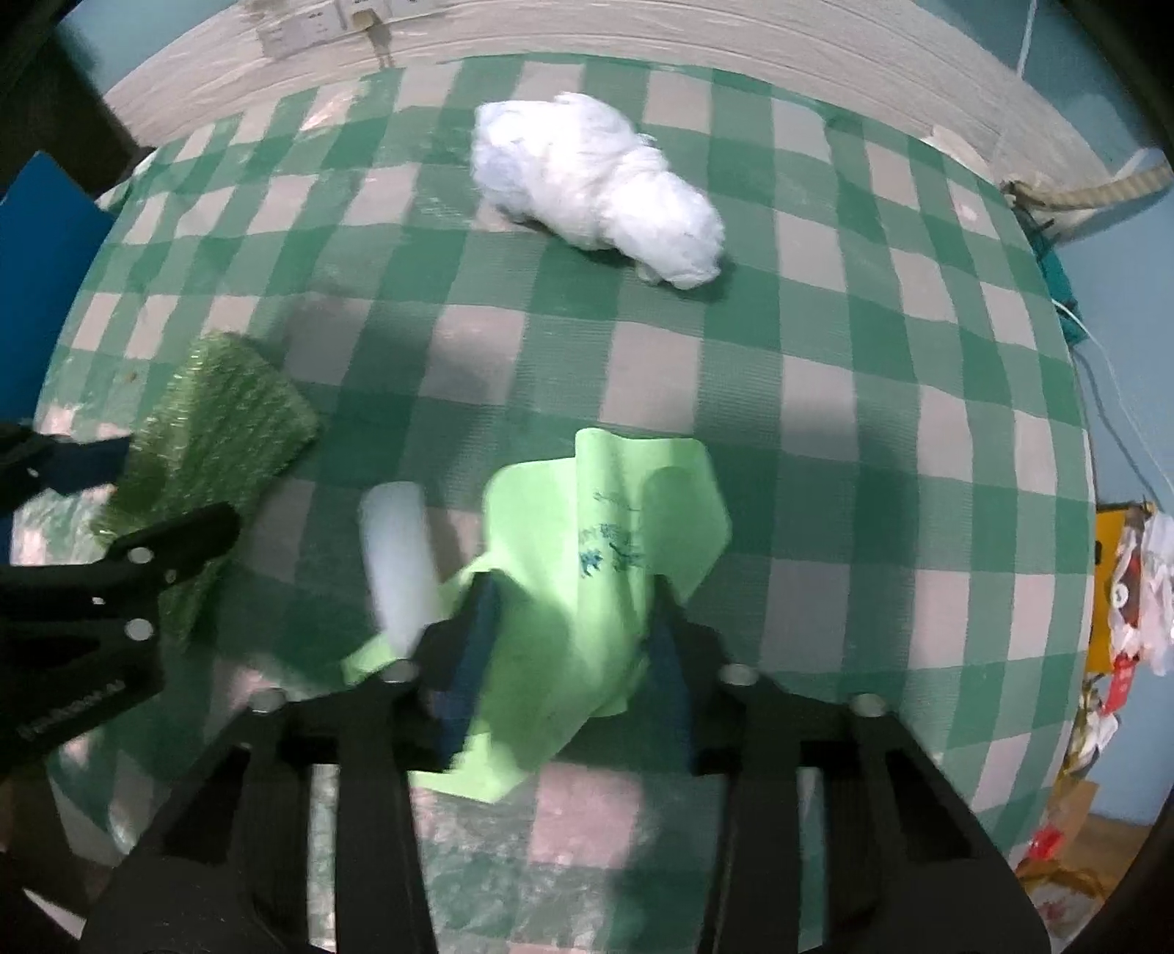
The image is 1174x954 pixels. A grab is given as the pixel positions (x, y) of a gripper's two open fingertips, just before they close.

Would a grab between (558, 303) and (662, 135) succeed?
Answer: Yes

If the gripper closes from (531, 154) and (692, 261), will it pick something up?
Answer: No

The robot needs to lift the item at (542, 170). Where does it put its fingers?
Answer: [[519, 255], [674, 156]]

